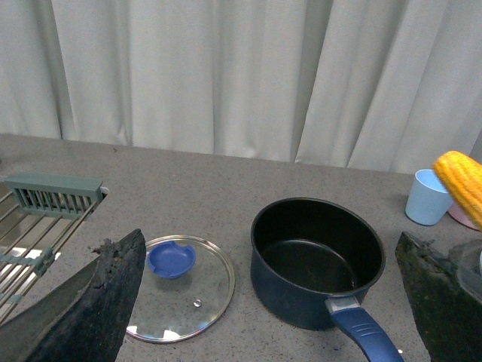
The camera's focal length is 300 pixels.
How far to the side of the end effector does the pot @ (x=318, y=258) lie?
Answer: Estimate: 4 in to the right.
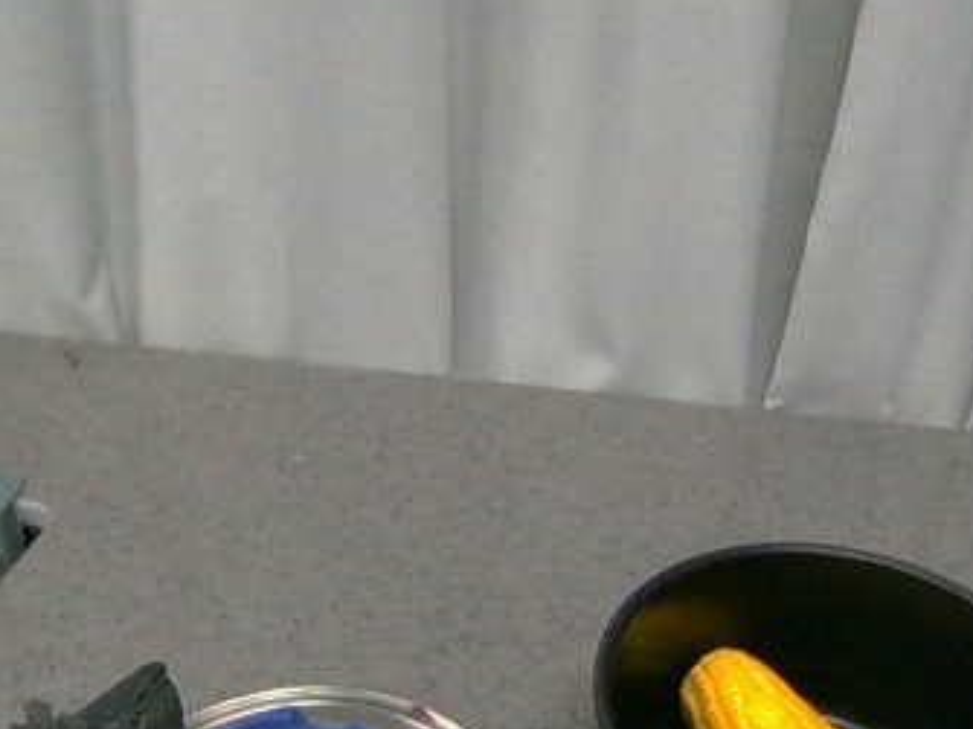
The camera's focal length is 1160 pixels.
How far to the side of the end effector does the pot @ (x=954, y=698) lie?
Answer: Estimate: 6 in to the right.
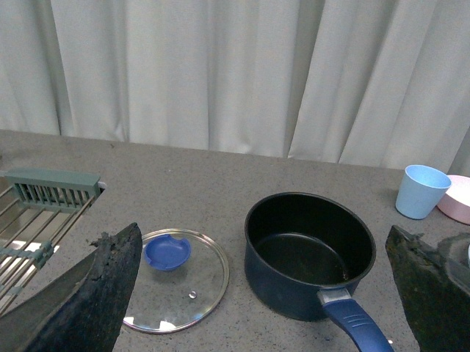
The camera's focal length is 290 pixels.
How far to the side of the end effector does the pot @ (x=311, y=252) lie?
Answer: Estimate: 4 in to the right.
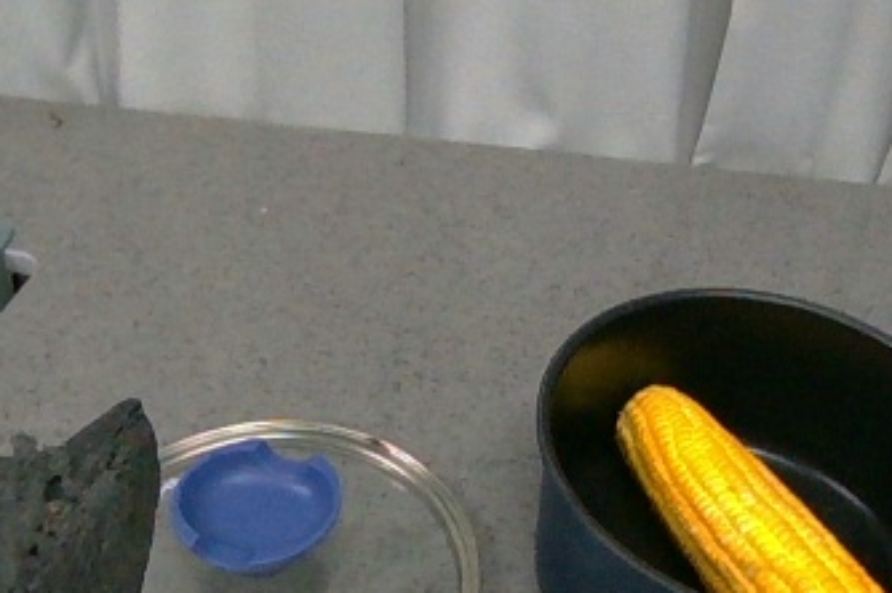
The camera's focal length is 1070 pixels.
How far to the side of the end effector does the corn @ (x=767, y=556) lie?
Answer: Estimate: 3 in to the right.
